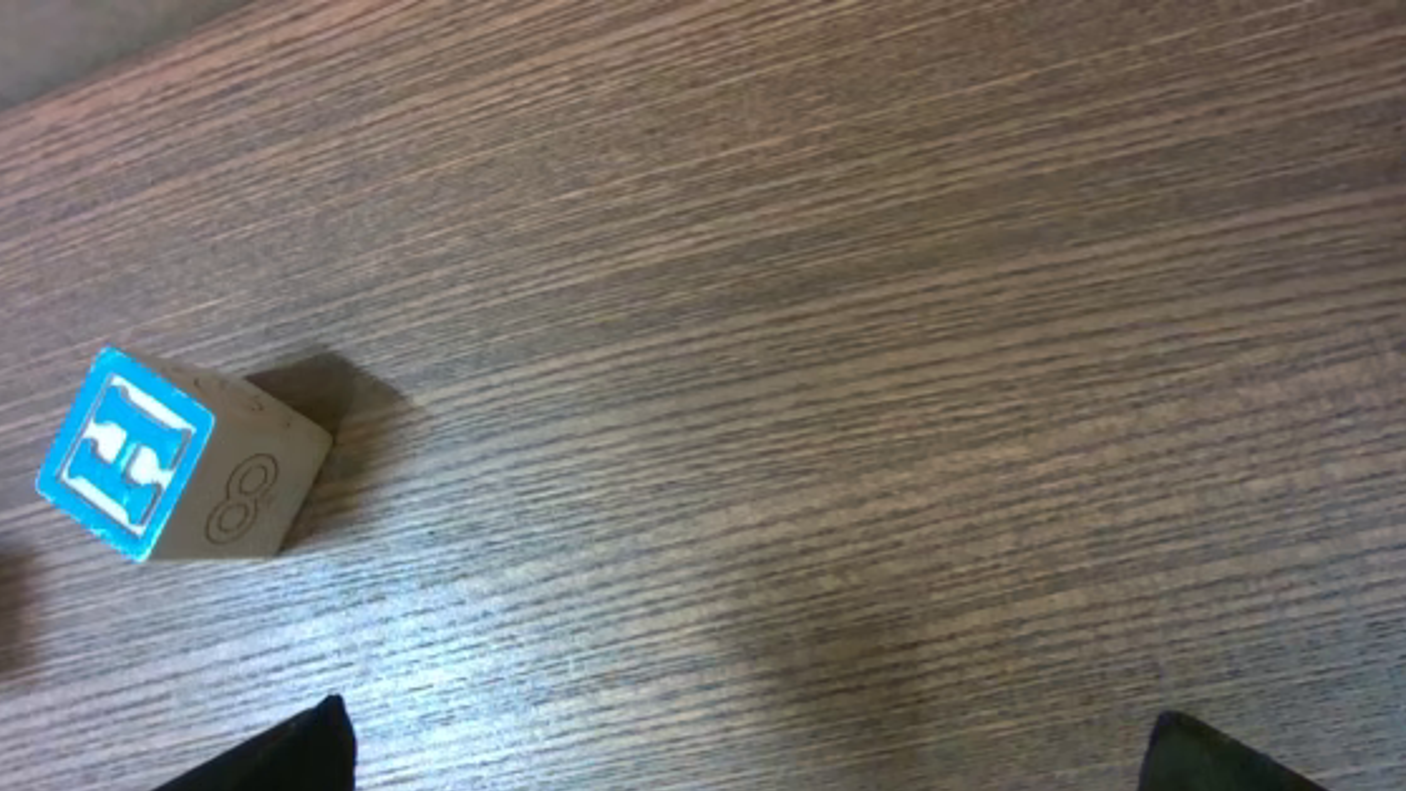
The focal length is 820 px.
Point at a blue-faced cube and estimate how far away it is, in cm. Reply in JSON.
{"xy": [182, 464], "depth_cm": 14.1}
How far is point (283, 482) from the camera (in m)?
0.162
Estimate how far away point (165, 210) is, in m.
0.185
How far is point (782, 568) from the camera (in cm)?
14.9
